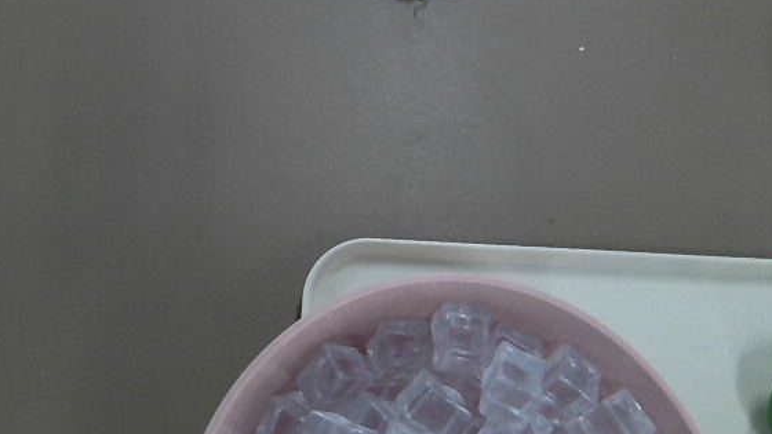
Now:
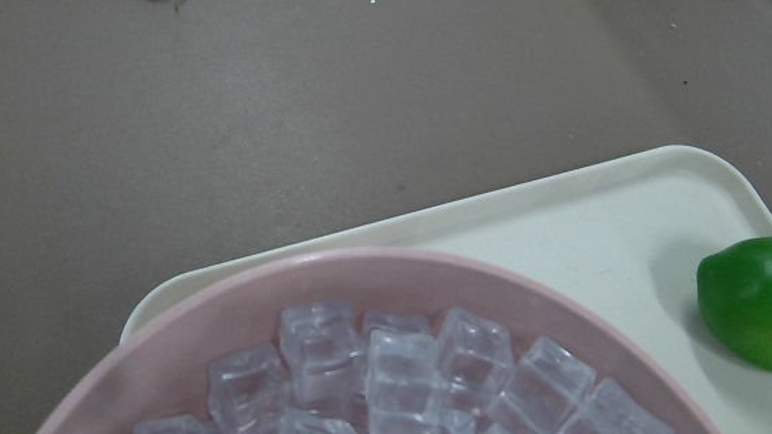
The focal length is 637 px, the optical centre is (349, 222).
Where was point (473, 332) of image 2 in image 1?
[574, 366]
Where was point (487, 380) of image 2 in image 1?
[572, 404]
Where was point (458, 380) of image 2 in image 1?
[550, 395]
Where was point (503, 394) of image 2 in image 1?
[581, 418]
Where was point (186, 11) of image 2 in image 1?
[423, 16]
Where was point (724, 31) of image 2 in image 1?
out of view
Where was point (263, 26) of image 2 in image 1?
[481, 47]
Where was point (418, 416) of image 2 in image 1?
[516, 411]
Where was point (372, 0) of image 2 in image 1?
[581, 47]
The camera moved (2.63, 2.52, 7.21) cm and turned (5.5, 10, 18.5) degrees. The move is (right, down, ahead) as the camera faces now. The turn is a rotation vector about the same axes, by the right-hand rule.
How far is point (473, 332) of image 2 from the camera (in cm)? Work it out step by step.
Match in image 1: (574, 366)
Lens distortion: small
Corrected for the turn = (574, 366) rotated by (-5.5, -10, -18.5) degrees = (502, 362)
Parallax in y = 362 - 332 = 30 px
Pixels from centre = 362 - 222 = 140 px
Depth = (focal length · move down - pixels from centre · move ahead) / parallax = (637 · 2.52 - 140 · 7.21) / 30 = (1605.24 - 1009.4) / 30 = 595.84 / 30 = 19.9 cm
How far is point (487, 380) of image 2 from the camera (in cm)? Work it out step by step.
Match in image 1: (572, 404)
Lens distortion: small
Corrected for the turn = (572, 404) rotated by (-5.5, -10, -18.5) degrees = (513, 398)
Parallax in x = 513 - 487 = 26 px
Pixels from centre = 513 - 349 = 164 px
Depth = (focal length · move right - pixels from centre · move ahead) / parallax = (637 · 2.63 - 164 · 7.21) / 26 = (1675.31 - 1182.44) / 26 = 492.87 / 26 = 19.0 cm
